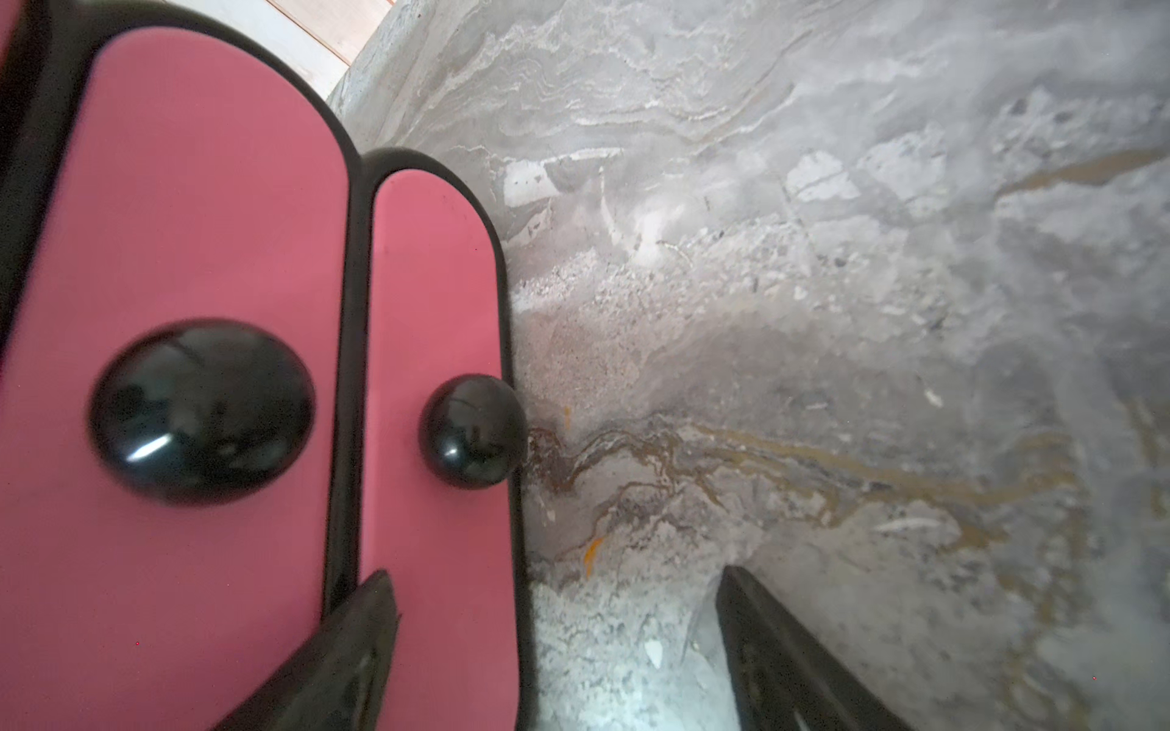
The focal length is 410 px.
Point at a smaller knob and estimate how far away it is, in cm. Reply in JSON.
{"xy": [470, 430], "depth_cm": 11.1}
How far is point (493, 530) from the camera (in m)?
0.128
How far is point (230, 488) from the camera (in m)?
0.073
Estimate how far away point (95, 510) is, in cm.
6.6
